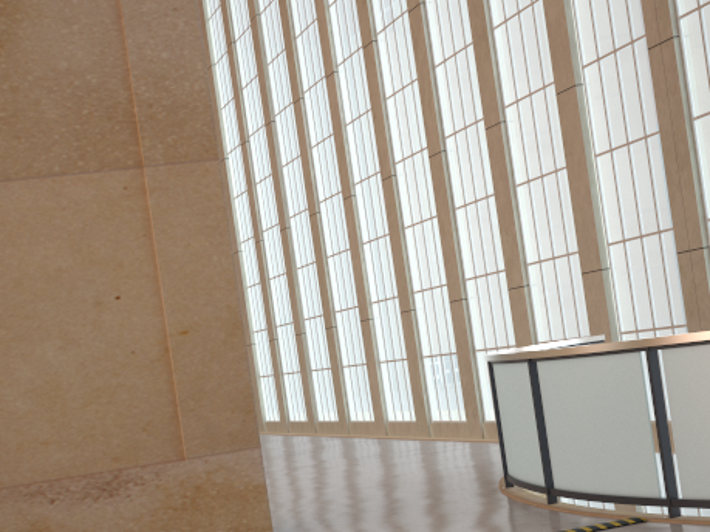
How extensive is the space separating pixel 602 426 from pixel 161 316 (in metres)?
6.12

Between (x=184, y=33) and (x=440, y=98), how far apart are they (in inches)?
909

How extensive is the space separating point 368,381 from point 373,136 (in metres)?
7.03

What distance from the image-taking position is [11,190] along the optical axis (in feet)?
30.5

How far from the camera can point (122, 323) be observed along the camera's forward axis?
31.0 ft

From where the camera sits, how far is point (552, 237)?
28.1m

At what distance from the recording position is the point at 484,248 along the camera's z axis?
102 ft

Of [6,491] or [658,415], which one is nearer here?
[6,491]

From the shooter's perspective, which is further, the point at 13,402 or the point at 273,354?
the point at 273,354

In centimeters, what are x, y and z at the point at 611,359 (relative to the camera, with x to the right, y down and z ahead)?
(257, 95, 1383)

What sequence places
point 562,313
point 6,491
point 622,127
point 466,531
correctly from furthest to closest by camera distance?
point 562,313, point 622,127, point 466,531, point 6,491

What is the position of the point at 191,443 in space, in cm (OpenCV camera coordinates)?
(-115, 124, 948)

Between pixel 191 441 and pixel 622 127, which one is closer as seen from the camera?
pixel 191 441

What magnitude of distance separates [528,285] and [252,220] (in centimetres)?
2080

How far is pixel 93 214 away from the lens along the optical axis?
9469 mm

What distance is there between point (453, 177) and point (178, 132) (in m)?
22.9

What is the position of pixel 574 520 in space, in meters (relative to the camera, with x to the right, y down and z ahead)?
(2.26, 2.62, 14.06)

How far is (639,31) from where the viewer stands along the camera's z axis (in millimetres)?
24326

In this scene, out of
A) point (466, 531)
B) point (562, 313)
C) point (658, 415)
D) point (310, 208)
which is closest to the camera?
point (658, 415)

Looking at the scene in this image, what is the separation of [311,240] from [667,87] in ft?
68.1

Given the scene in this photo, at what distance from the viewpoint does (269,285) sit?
47.9m

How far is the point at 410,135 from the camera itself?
34.5 metres

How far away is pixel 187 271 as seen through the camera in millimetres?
9608
